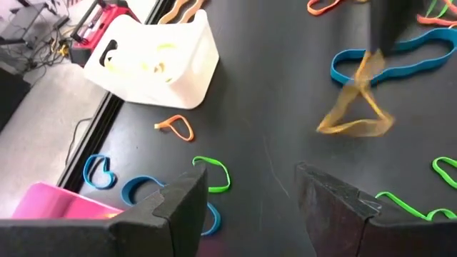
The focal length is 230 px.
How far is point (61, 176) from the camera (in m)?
0.378
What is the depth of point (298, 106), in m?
0.323
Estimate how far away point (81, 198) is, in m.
0.362
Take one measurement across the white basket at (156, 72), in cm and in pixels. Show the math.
Physical span ≈ 22.1 cm
Edge pixels: (84, 66), (218, 58)
Apparent span = √((218 − 84)² + (66 − 58)²) = 134 px
